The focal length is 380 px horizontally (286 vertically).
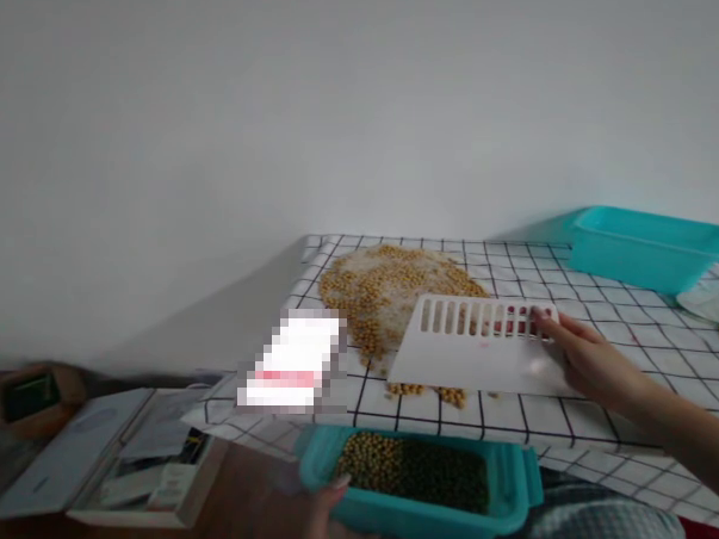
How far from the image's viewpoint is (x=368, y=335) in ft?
1.467

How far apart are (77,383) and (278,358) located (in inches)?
44.19

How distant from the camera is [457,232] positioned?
0.692 meters

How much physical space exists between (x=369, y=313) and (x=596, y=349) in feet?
0.804

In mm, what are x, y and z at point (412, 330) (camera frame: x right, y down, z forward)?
(54, 81, 382)

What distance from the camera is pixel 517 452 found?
35.4 centimetres

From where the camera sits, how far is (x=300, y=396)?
14.14 inches

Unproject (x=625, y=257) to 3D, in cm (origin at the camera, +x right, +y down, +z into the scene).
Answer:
(38.1, -2.2, 51.7)

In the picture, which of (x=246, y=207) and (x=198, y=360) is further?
(x=198, y=360)

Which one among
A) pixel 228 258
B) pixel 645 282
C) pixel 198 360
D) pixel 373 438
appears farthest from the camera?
pixel 198 360

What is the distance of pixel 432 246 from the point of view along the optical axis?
0.670m

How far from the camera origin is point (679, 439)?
0.955 ft

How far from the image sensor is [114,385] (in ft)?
4.337

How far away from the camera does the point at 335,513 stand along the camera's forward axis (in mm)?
365

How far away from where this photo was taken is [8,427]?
3.576 ft

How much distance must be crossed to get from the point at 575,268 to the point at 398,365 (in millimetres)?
383

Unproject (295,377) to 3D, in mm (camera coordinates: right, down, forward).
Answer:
(-67, 150, 415)

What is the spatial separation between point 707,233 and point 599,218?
13.5cm

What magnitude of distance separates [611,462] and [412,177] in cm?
60.0

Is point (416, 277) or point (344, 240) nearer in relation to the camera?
point (416, 277)

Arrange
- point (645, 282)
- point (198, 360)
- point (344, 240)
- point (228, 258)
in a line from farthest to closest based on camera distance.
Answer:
point (198, 360) → point (228, 258) → point (344, 240) → point (645, 282)

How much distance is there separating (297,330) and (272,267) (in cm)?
36.6

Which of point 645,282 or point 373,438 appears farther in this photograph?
point 645,282
